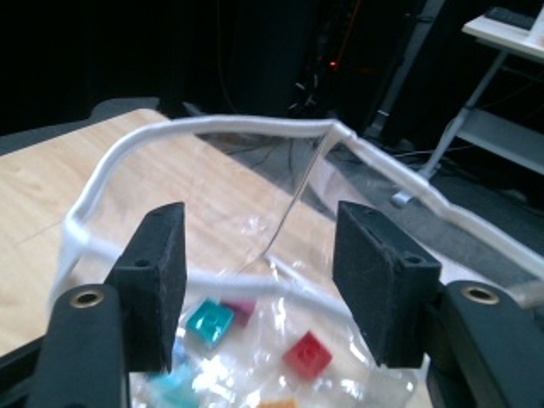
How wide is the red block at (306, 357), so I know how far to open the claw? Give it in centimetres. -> roughly 3.2cm
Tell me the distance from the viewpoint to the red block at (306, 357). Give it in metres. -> roughly 0.319m
